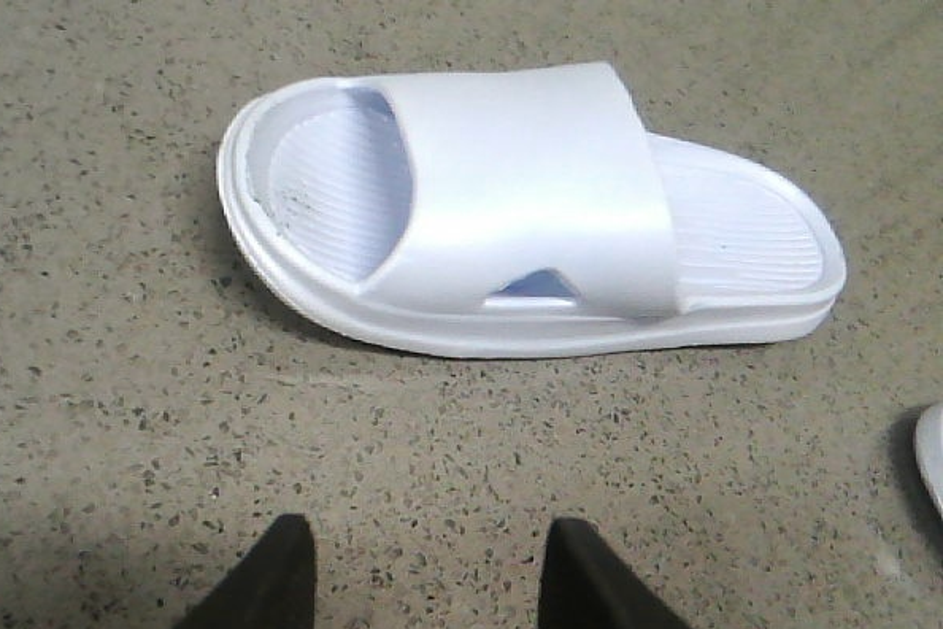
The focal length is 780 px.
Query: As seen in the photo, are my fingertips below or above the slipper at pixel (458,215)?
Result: Below.
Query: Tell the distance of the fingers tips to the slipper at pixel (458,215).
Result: About 11.9 centimetres.
